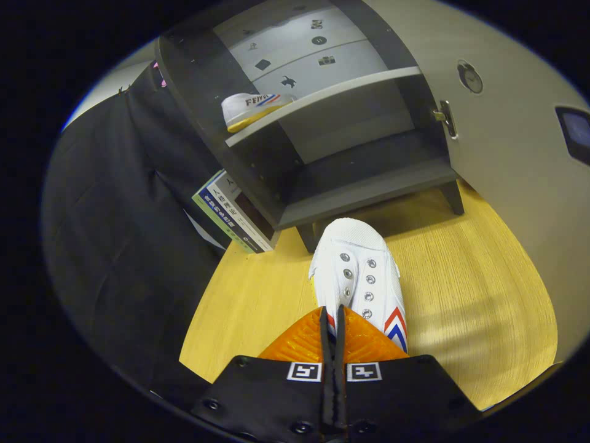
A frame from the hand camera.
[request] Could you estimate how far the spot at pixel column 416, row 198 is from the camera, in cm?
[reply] about 37.3 centimetres
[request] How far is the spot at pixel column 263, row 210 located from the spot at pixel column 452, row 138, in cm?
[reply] about 33.0 centimetres
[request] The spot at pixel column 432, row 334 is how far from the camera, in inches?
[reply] about 6.8 inches
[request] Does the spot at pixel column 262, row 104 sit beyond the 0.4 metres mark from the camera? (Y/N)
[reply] N
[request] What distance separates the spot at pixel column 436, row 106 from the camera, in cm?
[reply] about 19.7 centimetres
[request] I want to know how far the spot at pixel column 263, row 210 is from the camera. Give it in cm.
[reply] about 35.0 centimetres
